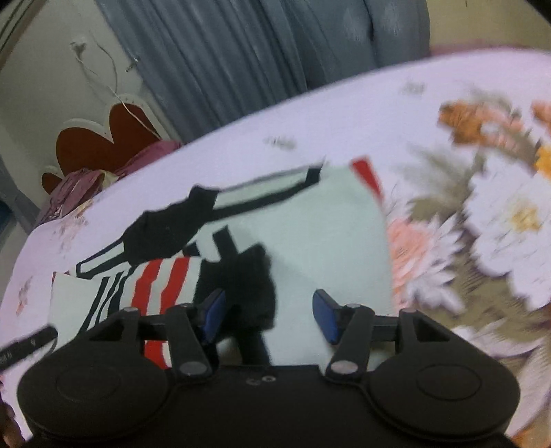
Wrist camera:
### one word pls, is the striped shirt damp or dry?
Unknown

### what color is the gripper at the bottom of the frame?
Black

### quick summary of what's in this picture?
A long-sleeved striped garment lies partly folded on a floral-patterned bed, with a black gripper in the foreground and a grey curtain behind.

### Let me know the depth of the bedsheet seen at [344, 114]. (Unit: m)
0.313

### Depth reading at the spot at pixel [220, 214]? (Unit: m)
0.274

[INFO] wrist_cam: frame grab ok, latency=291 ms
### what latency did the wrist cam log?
291 ms

